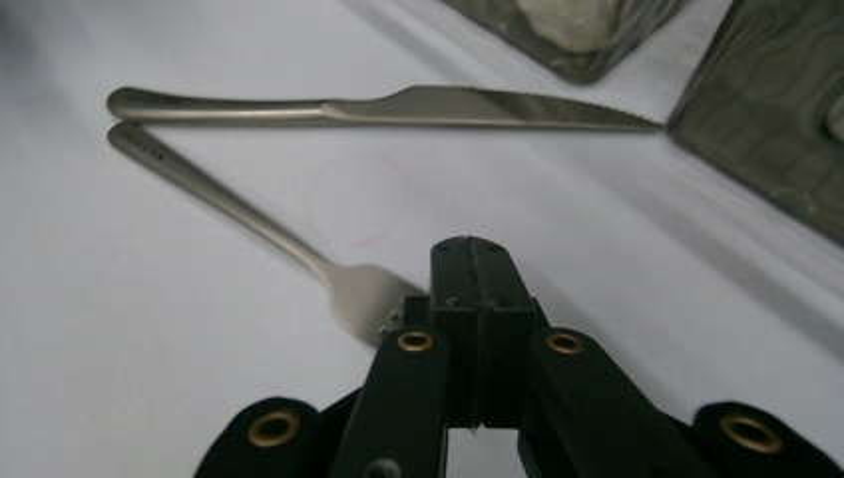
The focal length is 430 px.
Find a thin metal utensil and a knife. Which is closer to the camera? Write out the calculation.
Thin metal utensil: pixel (367, 291), depth ≈ 14.4 cm
Knife: pixel (422, 104), depth ≈ 17.1 cm
Depths: 14.4 < 17.1
Answer: thin metal utensil
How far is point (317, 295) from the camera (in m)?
0.146
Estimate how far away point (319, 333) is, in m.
0.140
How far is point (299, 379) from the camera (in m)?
0.135
